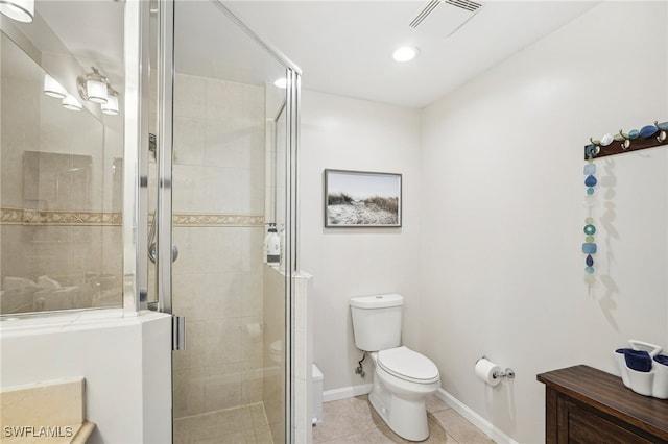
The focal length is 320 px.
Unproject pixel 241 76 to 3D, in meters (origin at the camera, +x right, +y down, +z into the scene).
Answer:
(-0.40, -0.63, 1.37)

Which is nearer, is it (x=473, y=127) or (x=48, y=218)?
(x=48, y=218)

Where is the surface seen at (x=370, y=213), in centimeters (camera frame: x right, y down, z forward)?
(29, -7, 253)

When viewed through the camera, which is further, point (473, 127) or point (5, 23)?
point (473, 127)

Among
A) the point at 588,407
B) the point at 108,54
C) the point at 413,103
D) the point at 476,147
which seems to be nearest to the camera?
the point at 108,54

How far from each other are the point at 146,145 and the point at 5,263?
457 mm

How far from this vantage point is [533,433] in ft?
5.57

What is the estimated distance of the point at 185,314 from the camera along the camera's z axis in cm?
107

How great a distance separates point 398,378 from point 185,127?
1.80 meters

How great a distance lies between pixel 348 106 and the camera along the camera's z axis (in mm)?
2492

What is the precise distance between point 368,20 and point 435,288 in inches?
74.9

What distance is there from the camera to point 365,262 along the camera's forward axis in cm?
252

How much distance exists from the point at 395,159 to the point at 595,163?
1.38 metres

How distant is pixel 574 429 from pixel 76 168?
2001mm

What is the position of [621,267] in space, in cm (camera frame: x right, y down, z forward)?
(125, 20, 138)

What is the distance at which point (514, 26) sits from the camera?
1.62m

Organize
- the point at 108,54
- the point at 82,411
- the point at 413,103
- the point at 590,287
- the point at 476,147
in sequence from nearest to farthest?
the point at 82,411
the point at 108,54
the point at 590,287
the point at 476,147
the point at 413,103

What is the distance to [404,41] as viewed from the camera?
1.76 m

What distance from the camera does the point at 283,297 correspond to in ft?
4.88

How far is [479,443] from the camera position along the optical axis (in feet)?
6.29

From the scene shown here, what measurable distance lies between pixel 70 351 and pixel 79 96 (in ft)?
2.24

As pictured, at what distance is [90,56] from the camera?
0.90 m

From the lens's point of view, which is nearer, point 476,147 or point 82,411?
point 82,411
